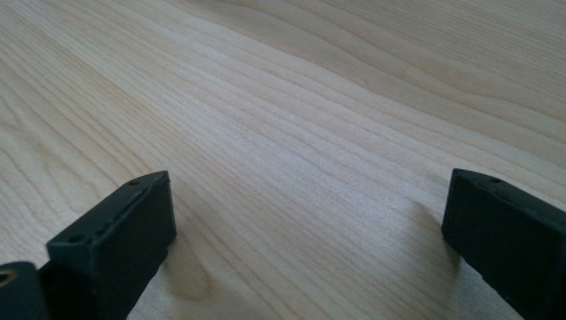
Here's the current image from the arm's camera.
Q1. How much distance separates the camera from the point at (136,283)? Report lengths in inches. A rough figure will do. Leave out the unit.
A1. 3

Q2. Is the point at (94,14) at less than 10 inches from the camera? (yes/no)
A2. Yes

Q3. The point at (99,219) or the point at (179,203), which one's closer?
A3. point at (99,219)

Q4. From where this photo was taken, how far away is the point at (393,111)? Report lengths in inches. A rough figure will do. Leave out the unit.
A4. 5

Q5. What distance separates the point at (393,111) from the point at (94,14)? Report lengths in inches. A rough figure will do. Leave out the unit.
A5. 6

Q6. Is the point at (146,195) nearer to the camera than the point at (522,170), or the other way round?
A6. point at (146,195)

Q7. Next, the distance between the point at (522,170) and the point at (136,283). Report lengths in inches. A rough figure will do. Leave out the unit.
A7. 5

